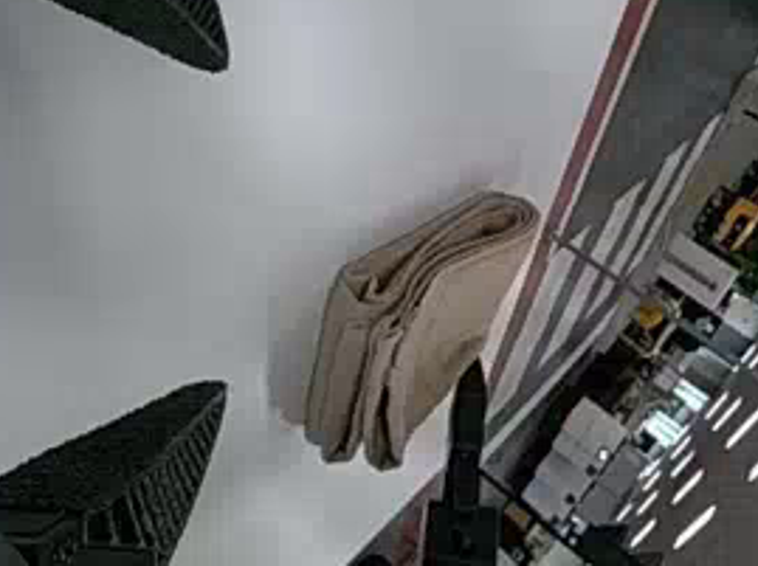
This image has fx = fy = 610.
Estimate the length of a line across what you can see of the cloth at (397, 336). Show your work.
Actual size: about 21.1 cm
Endpoints: (339, 459), (460, 205)
Size in pixels = sqrt((460 - 339)^2 + (459 - 205)^2) = 281 px
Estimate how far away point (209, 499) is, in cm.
41.1
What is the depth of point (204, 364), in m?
0.32
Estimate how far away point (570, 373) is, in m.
7.05
